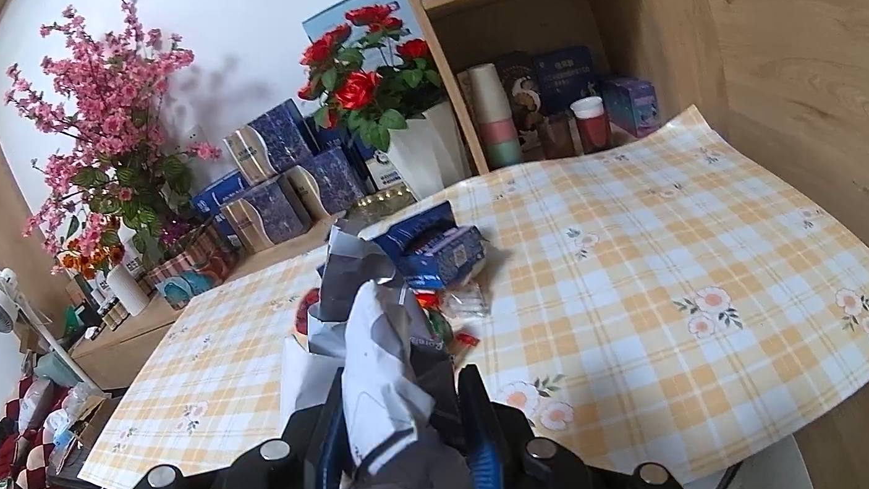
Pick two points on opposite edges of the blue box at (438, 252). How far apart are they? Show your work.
Actual size ≈ 8.9 cm
Endpoints: (411, 216), (459, 279)
Apparent size = √((459 - 411)² + (279 - 216)²) = 79 px
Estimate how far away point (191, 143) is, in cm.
105.8
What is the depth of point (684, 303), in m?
0.287
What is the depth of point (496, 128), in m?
0.647
